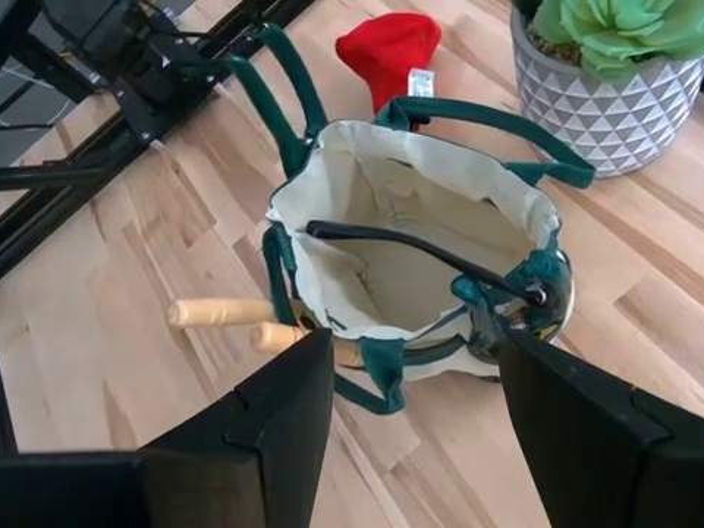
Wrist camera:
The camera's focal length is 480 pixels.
Given the soft red glove seen at 390,52 and point 100,35, return the one closer to the camera. Tell me briefly.
=> Pretty sure it's the soft red glove seen at 390,52.
Given point 78,118 and point 288,233, return the one closer to the camera. Tell me briefly.
=> Pretty sure it's point 288,233.
Given point 420,361 and point 558,119, return the one closer to the camera. Tell me briefly.
=> Pretty sure it's point 420,361.
